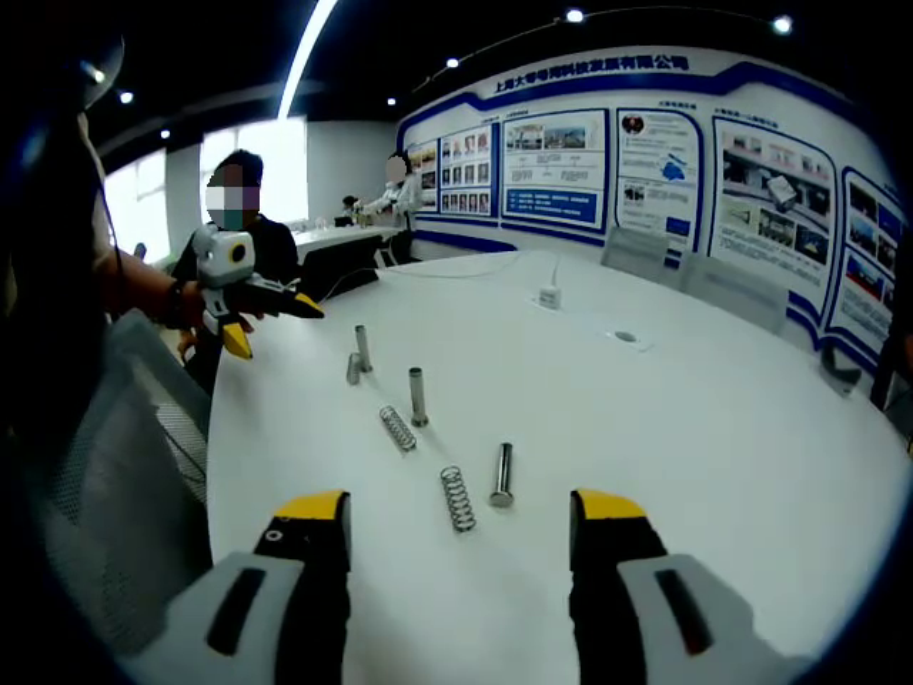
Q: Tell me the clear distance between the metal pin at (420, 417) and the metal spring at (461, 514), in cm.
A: 5.8
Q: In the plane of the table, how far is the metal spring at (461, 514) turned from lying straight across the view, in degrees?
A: 77
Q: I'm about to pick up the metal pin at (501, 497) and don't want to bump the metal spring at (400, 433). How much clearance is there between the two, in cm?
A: 7.1
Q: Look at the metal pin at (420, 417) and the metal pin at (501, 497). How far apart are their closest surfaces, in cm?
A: 7.6
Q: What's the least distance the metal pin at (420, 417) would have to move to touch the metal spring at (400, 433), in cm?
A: 1.1
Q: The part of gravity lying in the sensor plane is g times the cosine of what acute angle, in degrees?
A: 26
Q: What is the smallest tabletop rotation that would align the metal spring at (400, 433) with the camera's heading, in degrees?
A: 35
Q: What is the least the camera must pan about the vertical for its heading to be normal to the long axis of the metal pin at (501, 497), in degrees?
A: 83
